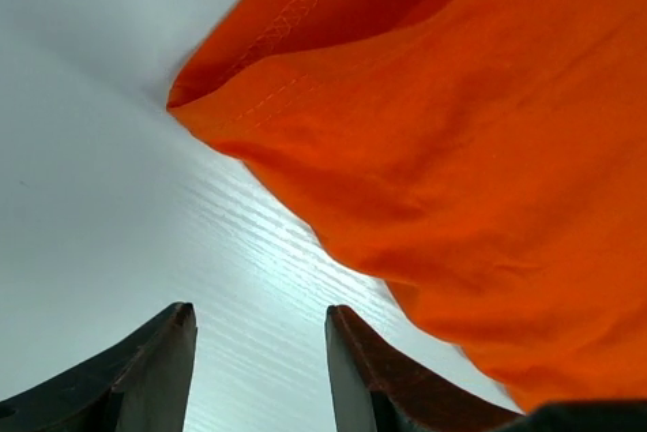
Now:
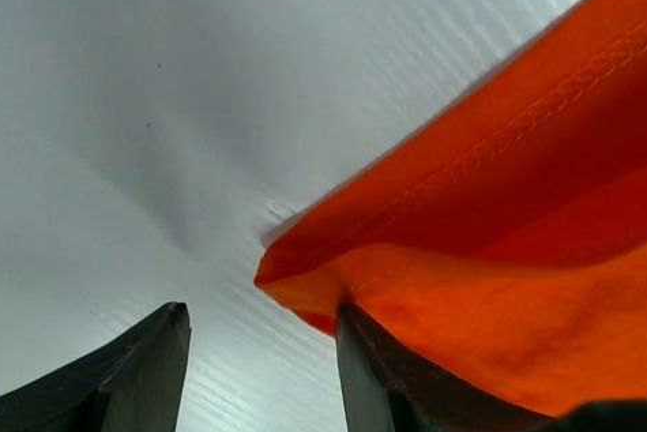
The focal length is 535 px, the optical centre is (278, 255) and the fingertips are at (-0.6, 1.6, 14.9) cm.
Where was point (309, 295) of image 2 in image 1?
[217, 121]
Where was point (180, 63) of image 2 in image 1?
out of view
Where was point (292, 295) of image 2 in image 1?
[202, 122]
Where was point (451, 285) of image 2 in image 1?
[342, 101]
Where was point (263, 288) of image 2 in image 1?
[175, 114]
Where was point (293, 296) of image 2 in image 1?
[204, 123]
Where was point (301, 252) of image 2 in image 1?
[206, 76]
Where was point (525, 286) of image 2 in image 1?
[406, 95]
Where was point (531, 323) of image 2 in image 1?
[417, 130]
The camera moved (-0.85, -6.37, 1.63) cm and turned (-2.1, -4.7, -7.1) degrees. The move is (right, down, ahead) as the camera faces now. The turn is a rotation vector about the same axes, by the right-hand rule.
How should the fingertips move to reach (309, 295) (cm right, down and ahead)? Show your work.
In image 1: (217, 121)
Lens distortion: small
Without the rotation = (217, 121) rotated by (2.1, 4.7, 7.1) degrees = (279, 97)
Shift in y = 97 - 295 = -198 px
Pixels from centre = 97 - 255 = -158 px
Depth = (focal length · move down - pixels from centre · move ahead) / shift = (535 · (-6.37) - (-158) · 1.63) / (-198) = (-3407.95 - (-257.54)) / (-198) = -3150.41 / (-198) = 15.9 cm
Right of the camera = (x - centre x) · depth / focal length = (309 - 278) · 15.9 / 535 = 0.9 cm
Down from the camera = (y - centre y) · depth / focal length = (295 - 255) · 15.9 / 535 = 1.2 cm
Offset = (right, down, depth) - fingertips = (0.9, 1.2, 15.9) - (-0.6, 1.6, 14.9) = (1.5, -0.4, 1.0) cm
Would closing now pinch that exact spot? maybe
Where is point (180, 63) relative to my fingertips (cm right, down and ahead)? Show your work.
In image 1: out of view, so can't triangulate
Depth ≈ 13.1 cm
Right of the camera = (x - centre x) · depth / focal length = (180 - 278) · 13.1 / 535 = -2.4 cm
Down from the camera = (y - centre y) · depth / focal length = (63 - 255) · 13.1 / 535 = -4.7 cm
Offset = (right, down, depth) - fingertips = (-2.4, -4.7, 13.1) - (-0.6, 1.6, 14.9) = (-1.8, -6.3, -1.8) cm
Would closing now pinch that exact spot? no
